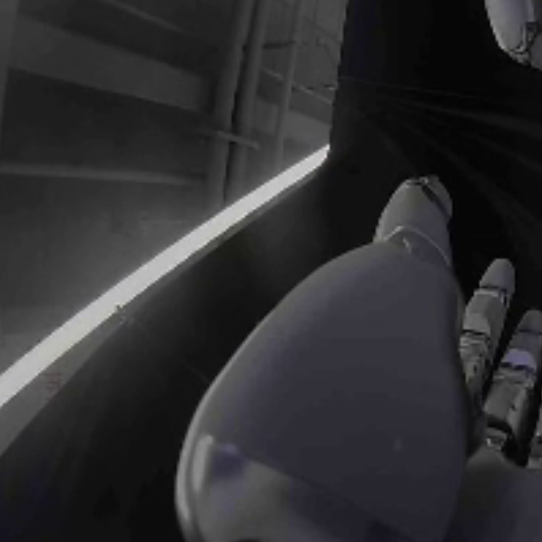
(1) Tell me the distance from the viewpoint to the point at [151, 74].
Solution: Somewhere near 82.4 inches.
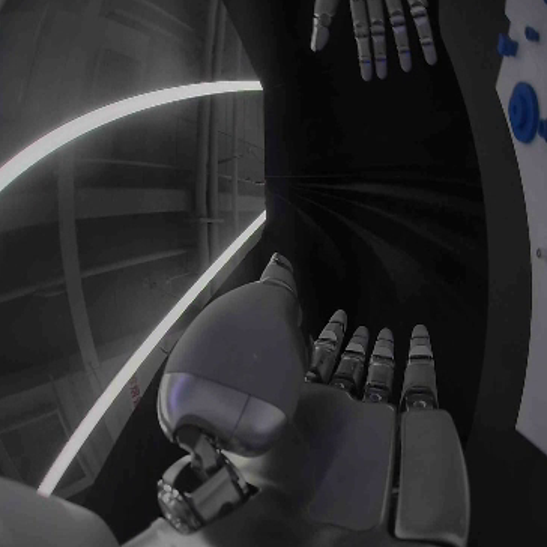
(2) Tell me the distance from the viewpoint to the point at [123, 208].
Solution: Somewhere near 62.2 inches.
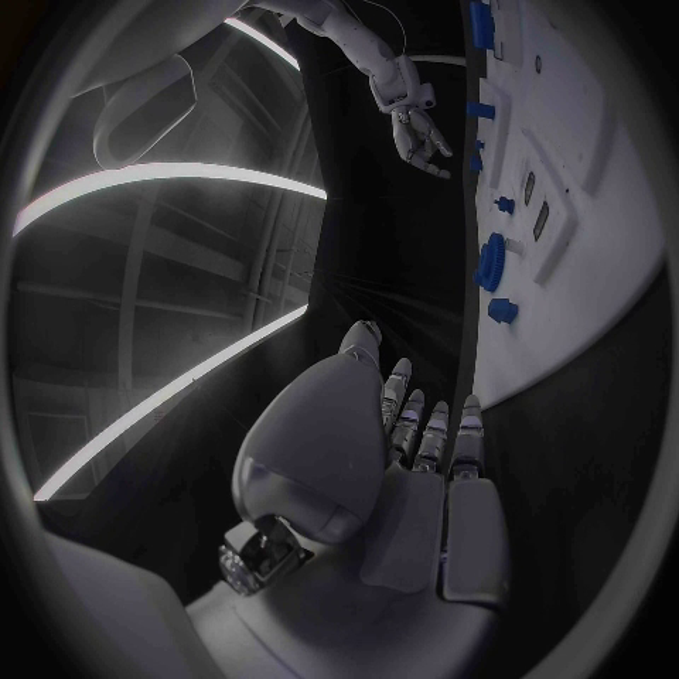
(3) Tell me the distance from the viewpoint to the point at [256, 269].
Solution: Somewhere near 86.1 inches.
